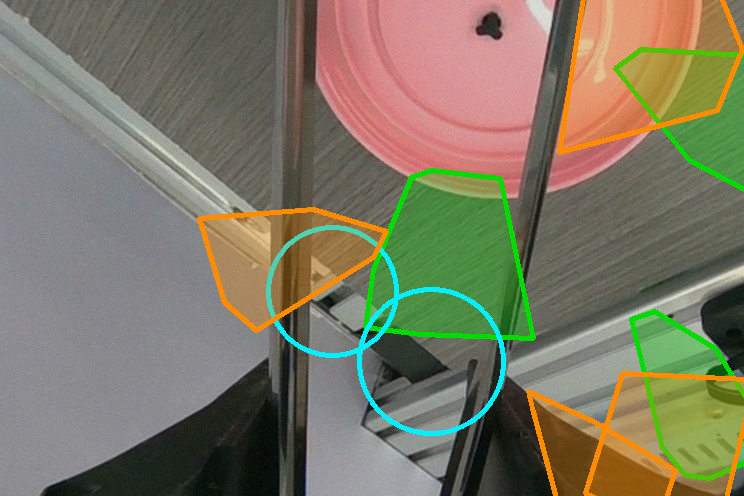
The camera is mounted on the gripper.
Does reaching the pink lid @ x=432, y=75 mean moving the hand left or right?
Right.

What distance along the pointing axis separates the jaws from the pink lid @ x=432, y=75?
0.125 metres.

